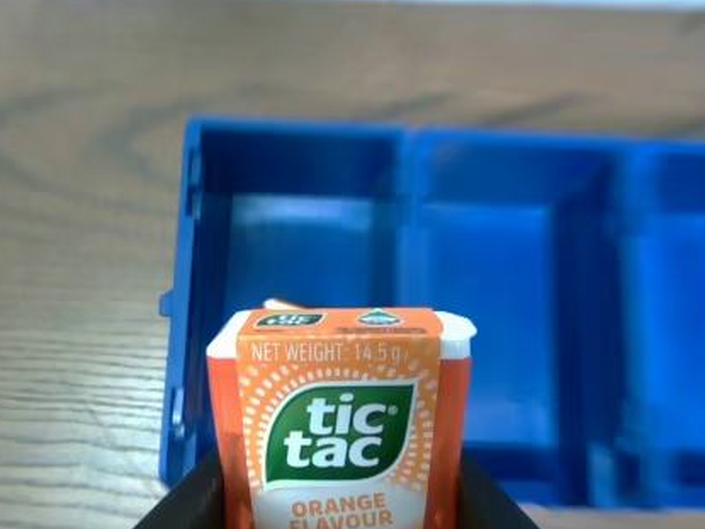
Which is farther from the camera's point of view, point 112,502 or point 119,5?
point 119,5

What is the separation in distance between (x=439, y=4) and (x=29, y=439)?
0.348 m

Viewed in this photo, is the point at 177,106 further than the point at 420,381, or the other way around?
the point at 177,106

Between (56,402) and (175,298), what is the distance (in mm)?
128

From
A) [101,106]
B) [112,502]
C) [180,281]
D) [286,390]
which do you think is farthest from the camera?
[101,106]

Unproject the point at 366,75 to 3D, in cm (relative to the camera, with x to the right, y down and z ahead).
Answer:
(0.8, -11.4, 33.8)

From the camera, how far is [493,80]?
1.126 ft

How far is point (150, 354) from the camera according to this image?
295 mm

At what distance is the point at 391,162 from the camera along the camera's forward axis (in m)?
0.253

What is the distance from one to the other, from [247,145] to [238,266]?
0.250ft

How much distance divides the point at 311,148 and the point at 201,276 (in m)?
0.076

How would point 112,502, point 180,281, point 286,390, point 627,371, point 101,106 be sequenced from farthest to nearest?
1. point 101,106
2. point 112,502
3. point 627,371
4. point 180,281
5. point 286,390

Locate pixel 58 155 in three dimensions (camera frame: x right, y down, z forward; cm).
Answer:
(-17.2, -6.3, 31.5)

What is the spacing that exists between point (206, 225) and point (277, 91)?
12.3cm

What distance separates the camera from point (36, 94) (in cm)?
32.2

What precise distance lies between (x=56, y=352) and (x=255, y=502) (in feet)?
0.873

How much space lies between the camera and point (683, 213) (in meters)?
0.318

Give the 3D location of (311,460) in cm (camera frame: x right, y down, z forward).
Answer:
(-0.5, 2.5, 7.1)

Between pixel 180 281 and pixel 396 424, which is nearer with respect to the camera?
pixel 396 424

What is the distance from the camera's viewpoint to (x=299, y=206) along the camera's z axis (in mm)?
308

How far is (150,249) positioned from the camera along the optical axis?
0.308 metres

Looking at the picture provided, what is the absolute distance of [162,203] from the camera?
1.029ft

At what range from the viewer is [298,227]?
0.307 meters
